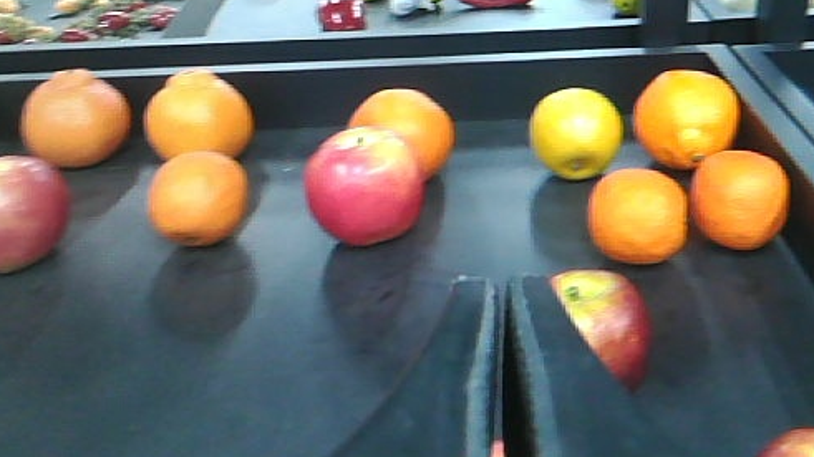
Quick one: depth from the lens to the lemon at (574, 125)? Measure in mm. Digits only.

725

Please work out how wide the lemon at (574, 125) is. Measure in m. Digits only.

0.085

